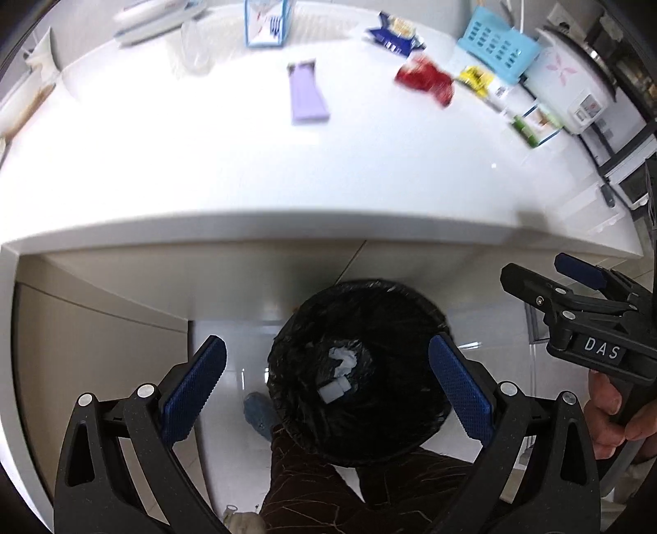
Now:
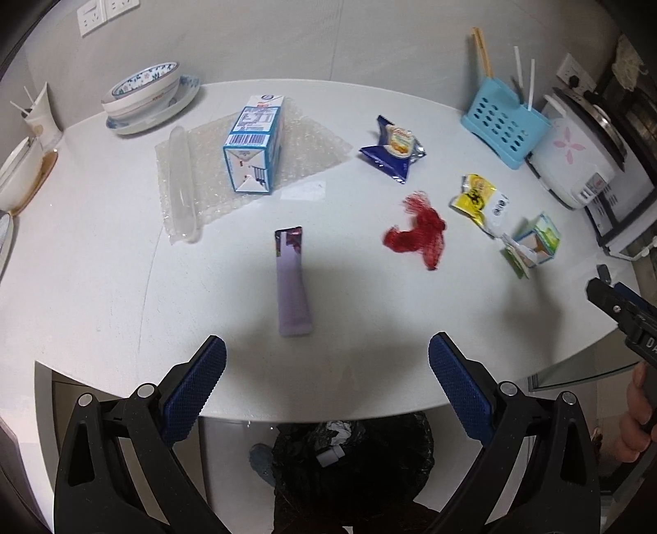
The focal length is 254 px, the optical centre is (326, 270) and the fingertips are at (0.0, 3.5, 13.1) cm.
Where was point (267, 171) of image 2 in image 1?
[283, 21]
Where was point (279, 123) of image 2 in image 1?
[290, 5]
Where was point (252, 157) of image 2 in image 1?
[270, 9]
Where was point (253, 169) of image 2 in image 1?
[269, 21]
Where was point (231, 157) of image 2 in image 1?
[250, 11]
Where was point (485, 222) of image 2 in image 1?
[489, 95]
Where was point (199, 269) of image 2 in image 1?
[210, 96]
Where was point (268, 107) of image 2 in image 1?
out of view
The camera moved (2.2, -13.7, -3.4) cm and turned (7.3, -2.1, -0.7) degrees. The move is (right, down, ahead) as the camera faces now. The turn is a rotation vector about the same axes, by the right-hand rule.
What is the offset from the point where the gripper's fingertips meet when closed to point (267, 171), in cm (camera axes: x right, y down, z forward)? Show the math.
In image 1: (283, 21)
Lens distortion: too large to triangulate
Estimated depth ≈ 22.7 cm
Right of the camera ≈ -5.7 cm
Down from the camera ≈ -9.6 cm
Offset = (right, down, depth) - fingertips = (-5.7, -9.6, 22.7) - (0.0, 3.5, 13.1) = (-5.7, -13.1, 9.6) cm
Is that point where the fingertips would close? no
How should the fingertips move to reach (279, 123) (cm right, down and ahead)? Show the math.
In image 1: (290, 5)
Lens distortion: too large to triangulate
Estimated depth ≈ 23.8 cm
Right of the camera ≈ -5.1 cm
Down from the camera ≈ -15.9 cm
Offset = (right, down, depth) - fingertips = (-5.1, -15.9, 23.8) - (0.0, 3.5, 13.1) = (-5.1, -19.4, 10.7) cm
Is that point where the fingertips would close? no
